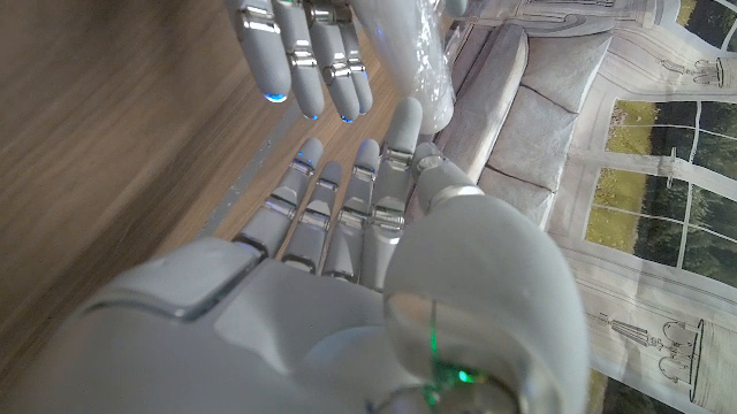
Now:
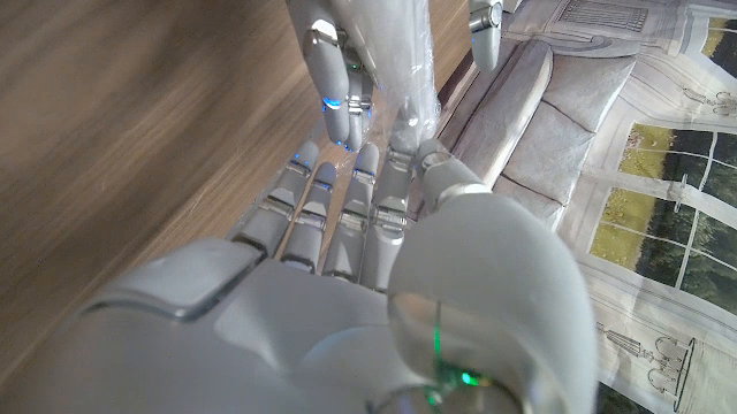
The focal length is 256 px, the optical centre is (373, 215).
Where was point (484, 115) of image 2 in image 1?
[462, 105]
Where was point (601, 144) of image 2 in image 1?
[585, 124]
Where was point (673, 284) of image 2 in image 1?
[674, 264]
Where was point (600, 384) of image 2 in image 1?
[610, 380]
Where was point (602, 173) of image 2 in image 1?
[589, 154]
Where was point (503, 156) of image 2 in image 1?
[487, 146]
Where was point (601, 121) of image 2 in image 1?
[583, 100]
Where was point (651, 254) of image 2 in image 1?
[648, 234]
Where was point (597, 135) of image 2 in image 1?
[580, 115]
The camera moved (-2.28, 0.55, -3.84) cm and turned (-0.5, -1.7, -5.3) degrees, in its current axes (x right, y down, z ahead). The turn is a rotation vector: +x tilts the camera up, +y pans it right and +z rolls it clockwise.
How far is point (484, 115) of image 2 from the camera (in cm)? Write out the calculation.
Match in image 1: (462, 105)
Lens distortion: small, but non-square pixels can throw off triangulation
Estimated depth ~ 61.4 cm
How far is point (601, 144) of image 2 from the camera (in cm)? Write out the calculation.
Match in image 1: (585, 124)
Lens distortion: small
Corrected for the turn = (585, 124) rotated by (0.5, 1.7, 5.3) degrees = (607, 140)
Shift in x = 607 - 601 = 6 px, too small to triangulate
Estimated depth ~ 58.6 cm
